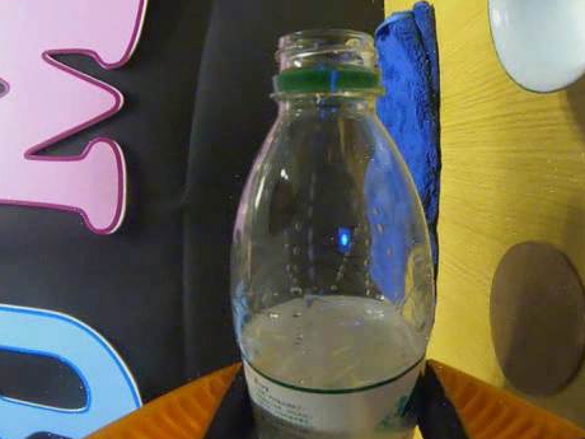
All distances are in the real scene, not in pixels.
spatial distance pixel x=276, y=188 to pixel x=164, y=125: 0.396m
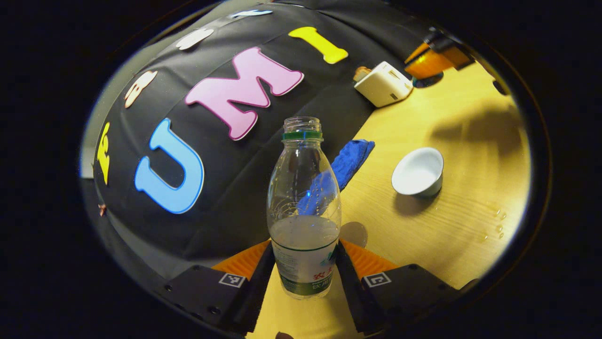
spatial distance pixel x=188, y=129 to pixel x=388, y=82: 0.698m
